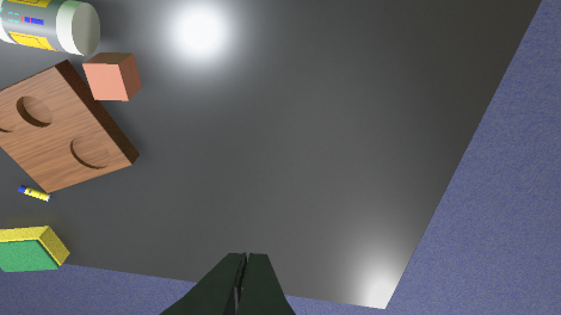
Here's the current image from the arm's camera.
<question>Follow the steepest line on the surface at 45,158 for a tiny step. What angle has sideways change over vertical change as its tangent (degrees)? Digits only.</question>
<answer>90</answer>
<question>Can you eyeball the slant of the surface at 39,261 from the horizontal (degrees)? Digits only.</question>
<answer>0</answer>
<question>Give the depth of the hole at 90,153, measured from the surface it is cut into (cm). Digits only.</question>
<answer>0.6</answer>
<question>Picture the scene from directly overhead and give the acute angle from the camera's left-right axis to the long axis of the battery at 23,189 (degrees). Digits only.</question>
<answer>23</answer>
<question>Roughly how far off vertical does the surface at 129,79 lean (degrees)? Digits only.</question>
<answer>1</answer>
